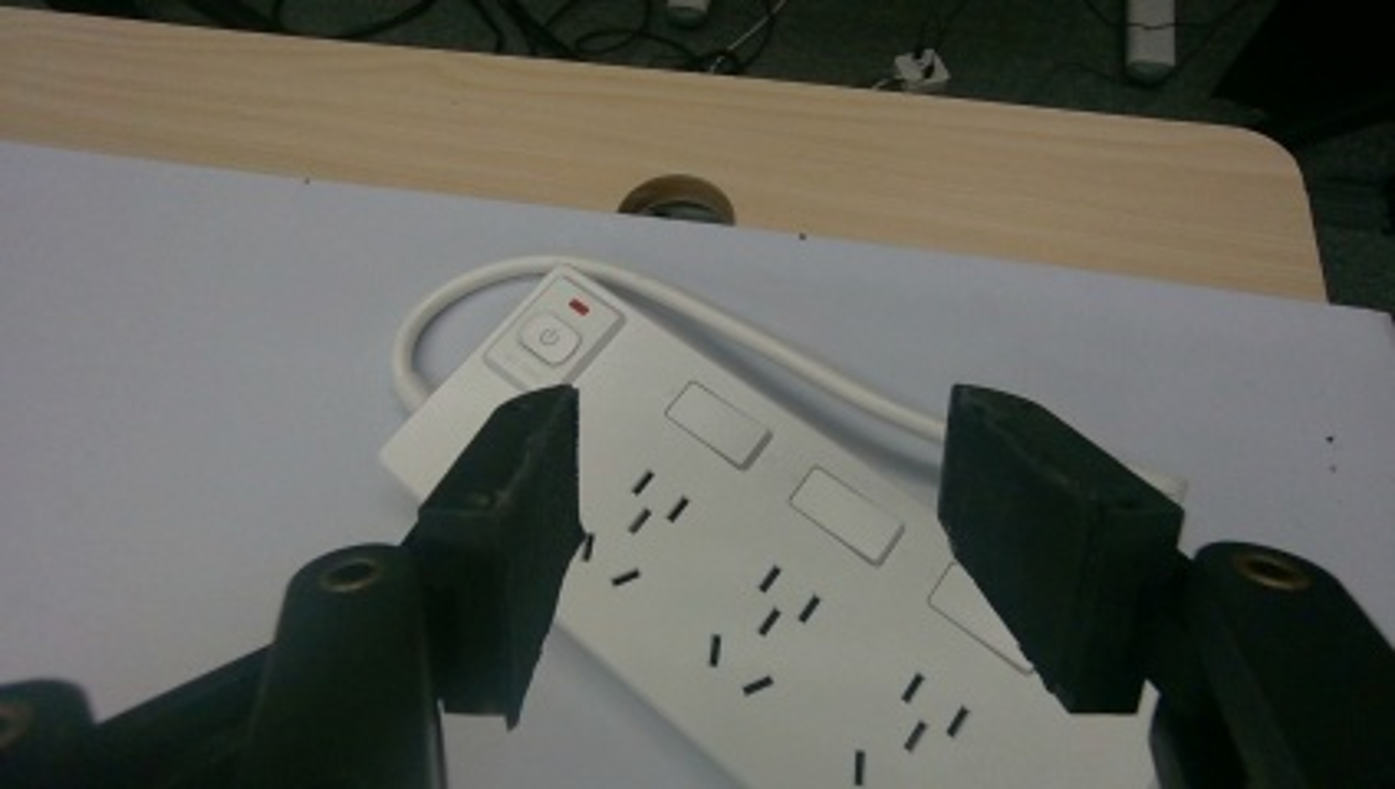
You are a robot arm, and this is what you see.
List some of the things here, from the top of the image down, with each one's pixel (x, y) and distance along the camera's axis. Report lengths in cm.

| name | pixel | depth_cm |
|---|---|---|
| black cable | [630, 34] | 118.2 |
| black cable | [689, 60] | 115.2 |
| white power plug | [922, 70] | 109.6 |
| white power strip | [804, 619] | 18.5 |

